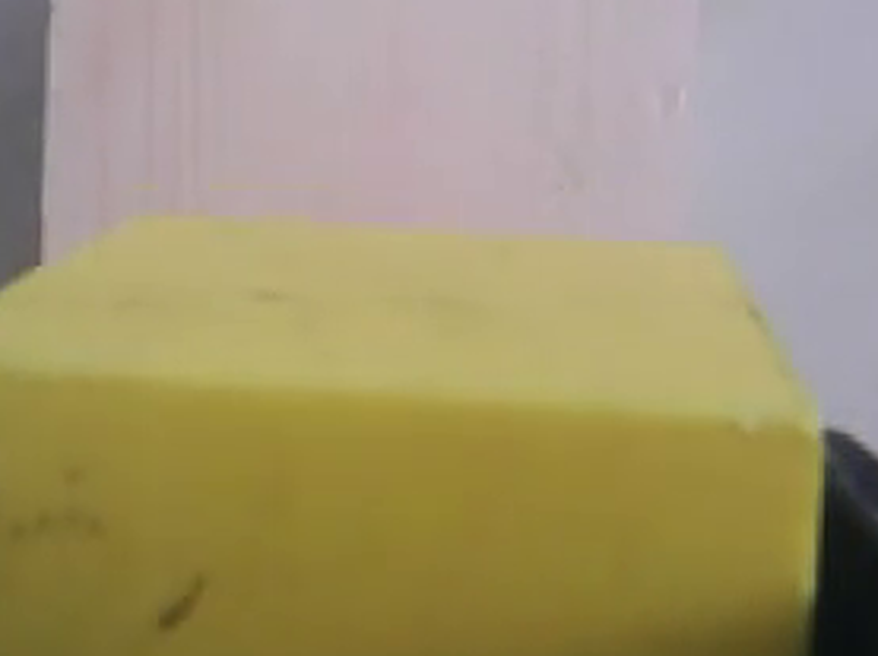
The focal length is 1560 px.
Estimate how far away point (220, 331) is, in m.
0.10
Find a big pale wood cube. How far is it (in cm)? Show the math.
Pixel: (394, 80)
Opposite edges: (47, 91), (691, 102)
Apparent size = √((691 - 47)² + (102 - 91)²) = 644 px
Real size ≈ 7.9 cm
Distance = focal length × real size / apparent size = 1560 × 7.9 / 644 = 19.1 cm
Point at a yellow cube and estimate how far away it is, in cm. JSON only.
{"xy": [350, 578], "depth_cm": 9.0}
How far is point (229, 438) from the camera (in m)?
0.09
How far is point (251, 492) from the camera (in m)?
0.09
